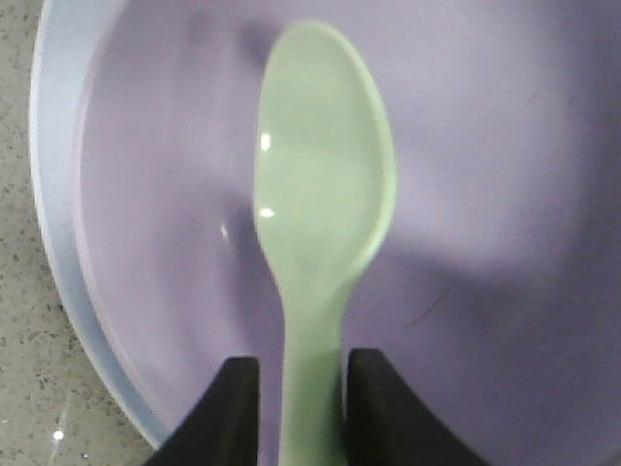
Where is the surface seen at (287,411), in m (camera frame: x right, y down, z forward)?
(-0.004, 0.031, 0.111)

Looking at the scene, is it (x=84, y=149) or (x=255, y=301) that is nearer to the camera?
(x=84, y=149)

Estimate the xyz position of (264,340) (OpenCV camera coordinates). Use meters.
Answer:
(-0.013, 0.029, 0.171)

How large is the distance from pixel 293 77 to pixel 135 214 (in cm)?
6.4

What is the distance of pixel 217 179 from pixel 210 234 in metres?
0.016

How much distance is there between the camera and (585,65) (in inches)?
5.26

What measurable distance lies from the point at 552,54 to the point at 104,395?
0.191 metres

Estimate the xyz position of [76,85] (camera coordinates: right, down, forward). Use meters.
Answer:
(-0.074, -0.046, 0.200)

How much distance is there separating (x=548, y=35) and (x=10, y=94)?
197mm

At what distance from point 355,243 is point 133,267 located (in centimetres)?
6.9

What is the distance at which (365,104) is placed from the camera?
4.64 inches

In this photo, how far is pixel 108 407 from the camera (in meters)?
0.238

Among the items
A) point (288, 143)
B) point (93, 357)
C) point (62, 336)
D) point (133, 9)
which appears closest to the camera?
point (288, 143)

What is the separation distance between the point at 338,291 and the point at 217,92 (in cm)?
8.2

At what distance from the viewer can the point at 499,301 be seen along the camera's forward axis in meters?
0.159

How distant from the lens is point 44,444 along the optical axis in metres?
0.252

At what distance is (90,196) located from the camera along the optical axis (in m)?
0.154

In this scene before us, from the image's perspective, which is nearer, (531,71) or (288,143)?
(288,143)

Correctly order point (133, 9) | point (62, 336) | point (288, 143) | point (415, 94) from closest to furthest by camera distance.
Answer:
point (288, 143), point (133, 9), point (415, 94), point (62, 336)

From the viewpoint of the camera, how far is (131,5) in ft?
0.481

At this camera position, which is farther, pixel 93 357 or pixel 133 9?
pixel 93 357

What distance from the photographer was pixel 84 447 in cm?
24.3

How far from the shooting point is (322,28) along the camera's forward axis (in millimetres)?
122
